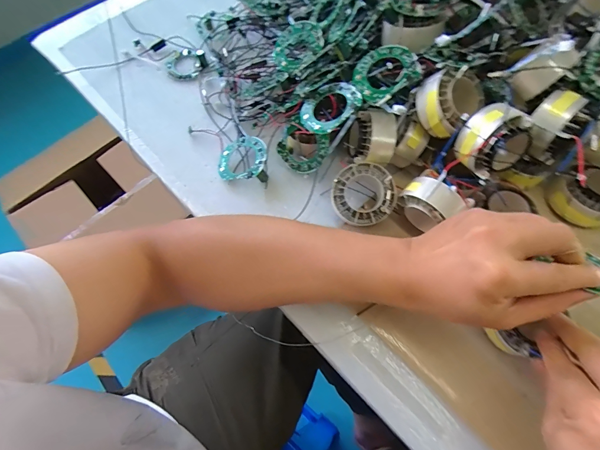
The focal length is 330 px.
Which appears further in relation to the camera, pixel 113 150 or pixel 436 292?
pixel 113 150

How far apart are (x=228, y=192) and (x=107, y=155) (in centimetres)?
89.9

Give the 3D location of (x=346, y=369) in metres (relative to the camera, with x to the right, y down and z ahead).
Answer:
(0.046, 0.143, 0.328)

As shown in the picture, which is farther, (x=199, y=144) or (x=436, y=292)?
(x=199, y=144)

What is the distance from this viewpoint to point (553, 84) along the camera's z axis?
1.043 feet

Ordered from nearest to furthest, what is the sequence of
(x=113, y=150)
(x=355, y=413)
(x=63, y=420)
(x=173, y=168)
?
(x=63, y=420) → (x=173, y=168) → (x=355, y=413) → (x=113, y=150)

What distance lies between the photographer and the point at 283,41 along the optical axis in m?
0.437

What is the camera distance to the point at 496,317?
0.792 feet

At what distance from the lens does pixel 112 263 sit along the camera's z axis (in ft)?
0.960

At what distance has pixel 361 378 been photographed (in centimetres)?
32.2

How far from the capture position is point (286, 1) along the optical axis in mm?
527

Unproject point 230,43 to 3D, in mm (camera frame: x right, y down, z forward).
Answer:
(-106, -277, 508)

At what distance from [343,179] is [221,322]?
308mm

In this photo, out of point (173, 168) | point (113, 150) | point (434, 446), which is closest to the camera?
point (434, 446)

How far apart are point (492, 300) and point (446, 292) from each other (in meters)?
0.030

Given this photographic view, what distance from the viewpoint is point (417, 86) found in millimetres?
345

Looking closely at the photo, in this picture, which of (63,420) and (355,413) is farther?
(355,413)

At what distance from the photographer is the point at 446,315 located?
10.19 inches

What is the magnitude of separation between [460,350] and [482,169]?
18.0 centimetres

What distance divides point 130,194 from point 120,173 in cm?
16.4

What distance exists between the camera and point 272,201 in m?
0.398

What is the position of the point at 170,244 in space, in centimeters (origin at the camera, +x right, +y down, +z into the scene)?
(-11.9, 1.8, 30.7)

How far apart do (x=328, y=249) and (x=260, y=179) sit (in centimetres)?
16.2
